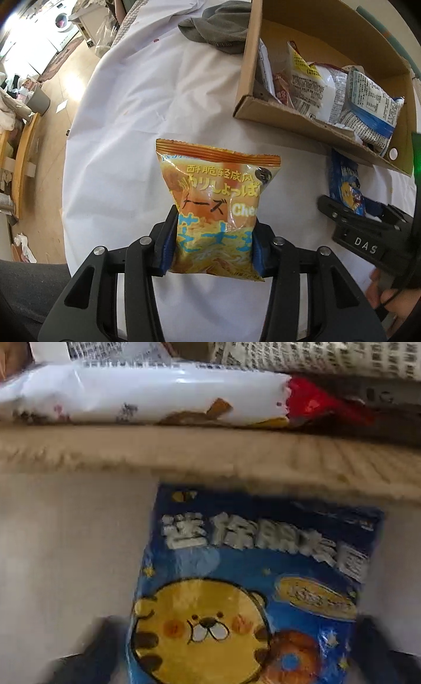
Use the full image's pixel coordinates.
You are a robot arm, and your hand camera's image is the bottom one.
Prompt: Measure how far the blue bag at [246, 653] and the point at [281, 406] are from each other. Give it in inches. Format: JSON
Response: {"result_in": 2.4}

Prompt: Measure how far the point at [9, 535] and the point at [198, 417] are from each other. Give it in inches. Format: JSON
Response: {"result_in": 4.5}

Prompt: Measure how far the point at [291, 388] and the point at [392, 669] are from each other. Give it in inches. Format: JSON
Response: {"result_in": 2.8}

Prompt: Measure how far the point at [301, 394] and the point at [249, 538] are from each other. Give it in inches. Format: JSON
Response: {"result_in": 1.6}

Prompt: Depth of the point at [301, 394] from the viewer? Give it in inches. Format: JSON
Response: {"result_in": 2.9}

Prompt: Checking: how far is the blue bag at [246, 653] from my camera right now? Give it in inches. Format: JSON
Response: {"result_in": 3.5}

